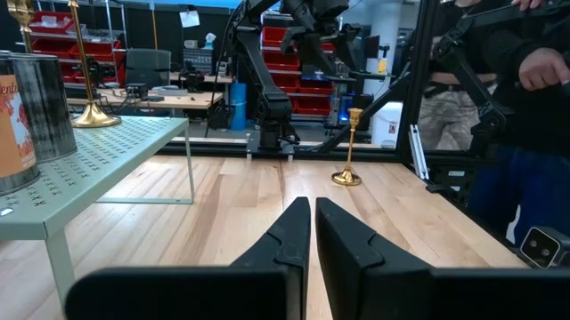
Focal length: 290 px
Checking point (216, 165) against point (426, 151), the one with less depth is point (216, 165).
Seen from the camera, point (93, 259) lies at a depth of 36.1 centimetres.
The range from the camera to point (151, 185) is 56.9 centimetres.
Seen from the camera, point (83, 169) lies at a depth of 24.0 centimetres.
The z-distance from the camera to point (411, 79) is 72.9 centimetres.
By my estimate, point (450, 171) is 78.6 centimetres from the camera.
